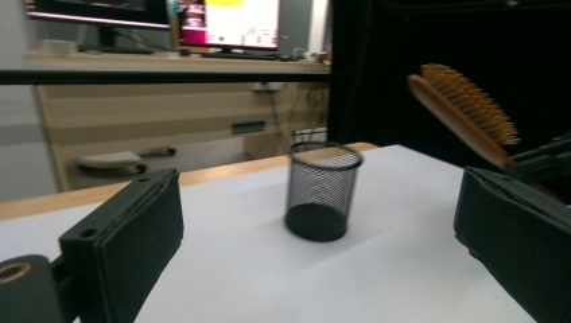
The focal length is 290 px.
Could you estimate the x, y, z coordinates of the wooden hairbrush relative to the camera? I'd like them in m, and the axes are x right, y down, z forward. [0.172, -0.060, 0.293]
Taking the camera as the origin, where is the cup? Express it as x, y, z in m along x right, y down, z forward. [0.025, 0.075, 0.340]
